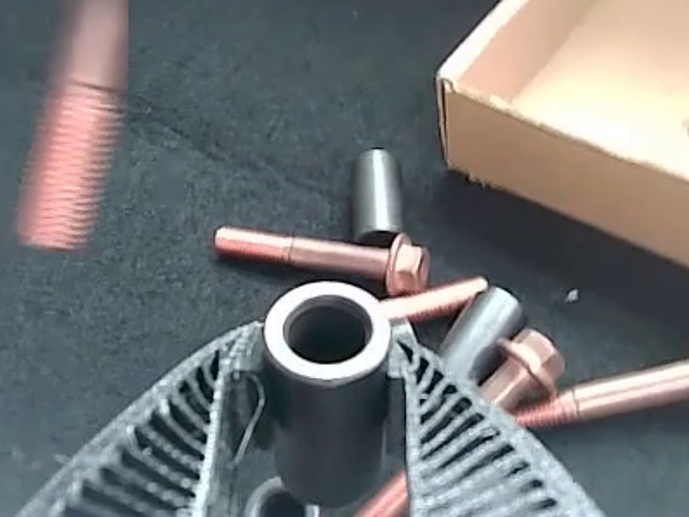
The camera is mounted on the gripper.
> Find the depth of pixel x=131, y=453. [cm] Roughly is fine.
Somewhere near 10 cm.
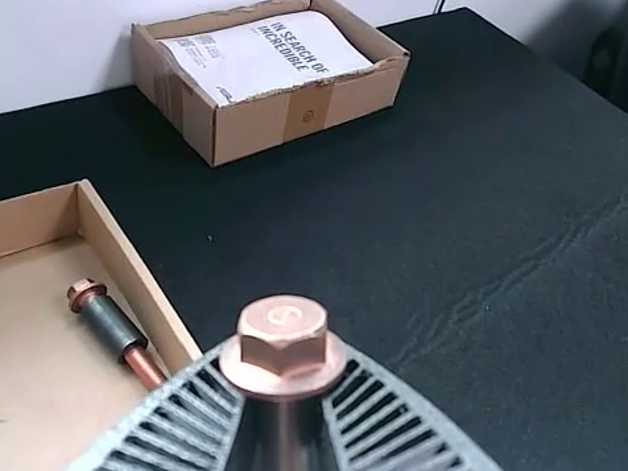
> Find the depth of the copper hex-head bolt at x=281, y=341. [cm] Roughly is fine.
Somewhere near 10 cm.
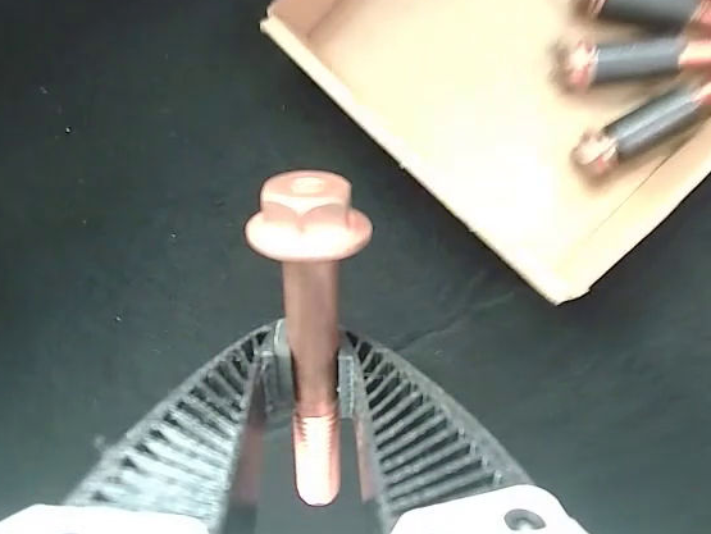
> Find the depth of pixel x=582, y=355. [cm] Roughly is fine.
Somewhere near 25 cm.
